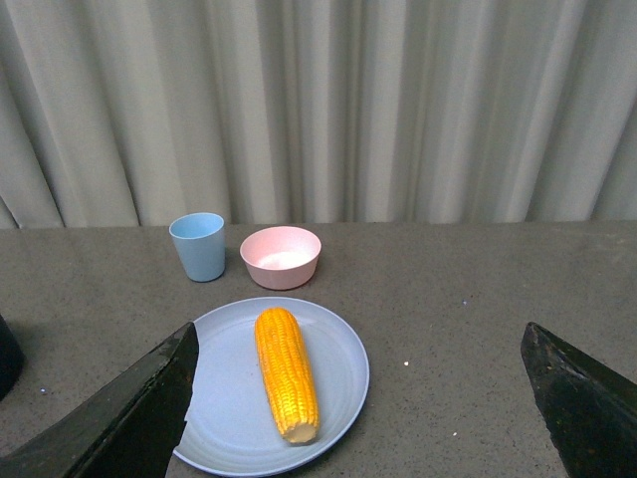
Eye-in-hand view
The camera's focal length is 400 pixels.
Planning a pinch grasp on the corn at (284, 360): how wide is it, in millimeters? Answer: 46 millimeters.
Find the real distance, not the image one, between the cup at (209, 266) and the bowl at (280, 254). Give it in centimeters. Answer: 11.6 centimeters.
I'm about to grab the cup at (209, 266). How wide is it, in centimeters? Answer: 6.7 centimeters.
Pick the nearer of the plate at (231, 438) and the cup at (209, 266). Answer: The plate.
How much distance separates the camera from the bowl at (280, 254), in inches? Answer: 25.1 inches.
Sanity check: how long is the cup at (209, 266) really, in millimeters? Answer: 104 millimeters.
